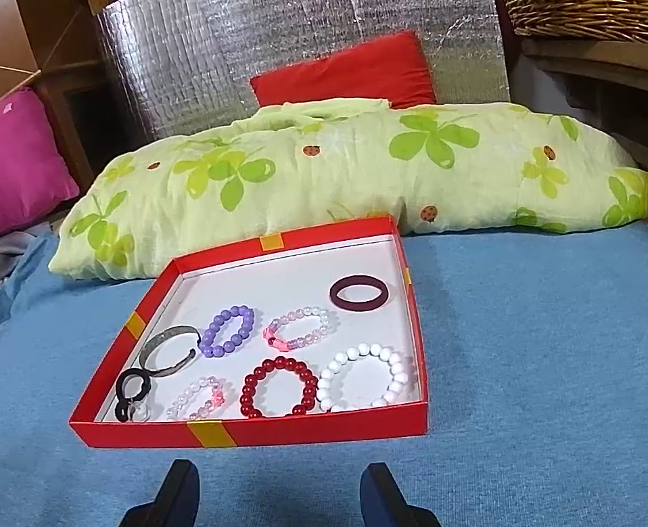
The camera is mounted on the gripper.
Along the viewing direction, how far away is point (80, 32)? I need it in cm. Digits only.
92.9

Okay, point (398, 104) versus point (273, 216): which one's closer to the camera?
point (273, 216)

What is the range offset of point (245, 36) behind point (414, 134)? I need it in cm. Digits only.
49.7

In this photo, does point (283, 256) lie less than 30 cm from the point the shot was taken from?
no

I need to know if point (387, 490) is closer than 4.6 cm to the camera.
no

